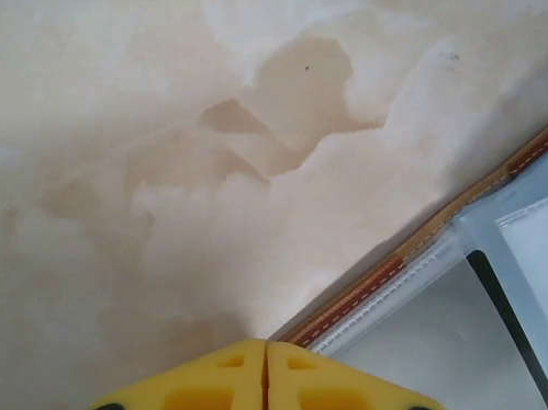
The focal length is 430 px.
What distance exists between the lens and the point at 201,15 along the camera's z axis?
92 millimetres

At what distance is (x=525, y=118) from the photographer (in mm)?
130

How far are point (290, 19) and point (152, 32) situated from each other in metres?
0.032

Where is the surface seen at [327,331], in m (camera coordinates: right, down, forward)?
(0.013, 0.030, 0.102)

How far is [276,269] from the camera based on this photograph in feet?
0.327

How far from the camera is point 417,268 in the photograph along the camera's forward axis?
0.106 metres

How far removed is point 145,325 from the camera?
8.9 cm

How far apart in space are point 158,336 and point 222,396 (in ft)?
0.083

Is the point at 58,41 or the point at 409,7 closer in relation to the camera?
the point at 58,41

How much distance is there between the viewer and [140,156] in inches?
3.46

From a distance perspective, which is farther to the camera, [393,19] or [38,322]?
[393,19]

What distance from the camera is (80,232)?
84mm

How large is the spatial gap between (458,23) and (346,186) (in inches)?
2.28

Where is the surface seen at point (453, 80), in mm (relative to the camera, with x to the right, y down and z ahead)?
(49, -34, 119)

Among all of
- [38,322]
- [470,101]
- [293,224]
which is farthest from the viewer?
[470,101]

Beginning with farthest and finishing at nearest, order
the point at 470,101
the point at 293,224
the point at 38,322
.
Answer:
1. the point at 470,101
2. the point at 293,224
3. the point at 38,322

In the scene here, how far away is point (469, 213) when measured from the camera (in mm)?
111

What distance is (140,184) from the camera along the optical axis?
0.088 meters

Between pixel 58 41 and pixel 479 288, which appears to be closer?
pixel 58 41

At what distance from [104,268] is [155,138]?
28mm

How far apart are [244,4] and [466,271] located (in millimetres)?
84

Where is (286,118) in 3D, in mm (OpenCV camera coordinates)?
(3, -20, 100)
